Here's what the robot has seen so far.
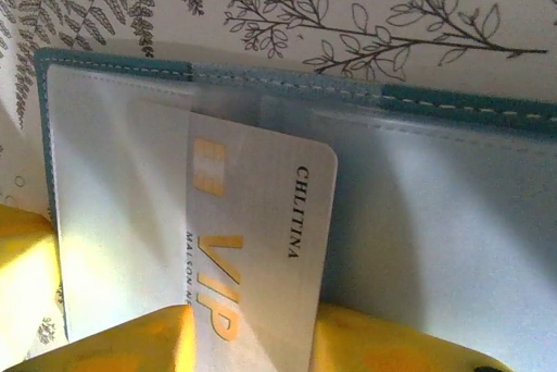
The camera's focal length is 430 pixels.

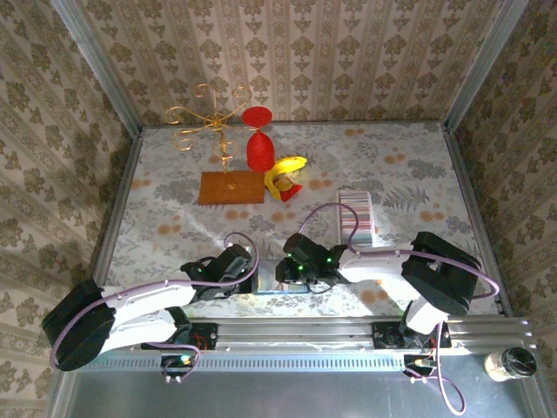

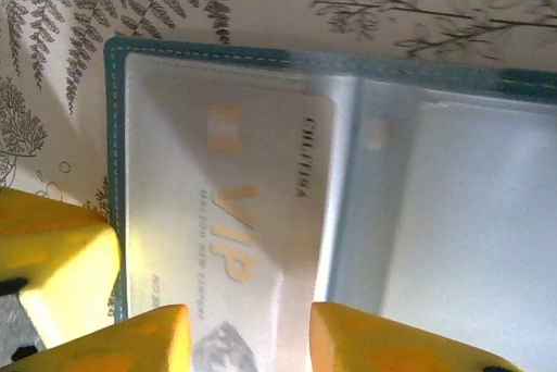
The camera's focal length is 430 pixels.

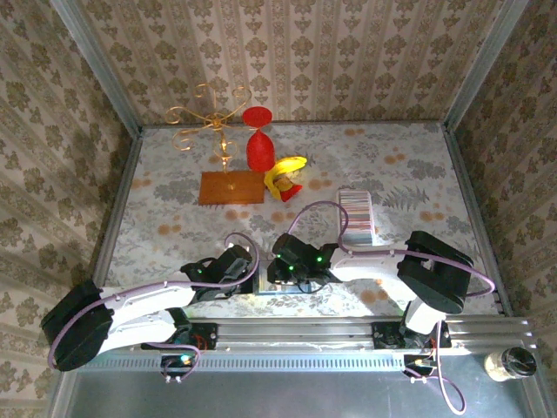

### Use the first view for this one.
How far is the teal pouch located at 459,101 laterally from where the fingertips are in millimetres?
right: 35

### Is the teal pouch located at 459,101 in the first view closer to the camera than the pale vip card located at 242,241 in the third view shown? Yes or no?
yes

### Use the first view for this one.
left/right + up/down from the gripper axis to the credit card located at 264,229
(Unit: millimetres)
right: 2, up: 26

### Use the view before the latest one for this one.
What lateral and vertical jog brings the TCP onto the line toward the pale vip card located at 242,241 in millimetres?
left: 2, up: 9

